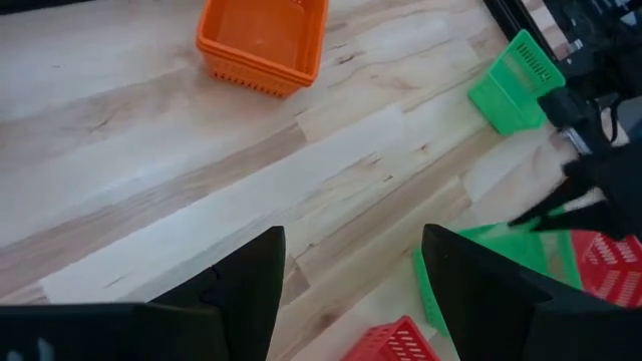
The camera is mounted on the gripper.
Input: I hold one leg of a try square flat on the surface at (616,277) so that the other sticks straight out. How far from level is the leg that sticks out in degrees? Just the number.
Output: 13
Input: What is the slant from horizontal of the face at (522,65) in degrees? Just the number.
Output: 83
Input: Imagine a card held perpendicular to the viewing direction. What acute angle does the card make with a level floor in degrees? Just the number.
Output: 28
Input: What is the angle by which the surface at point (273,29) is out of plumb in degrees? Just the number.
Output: 89
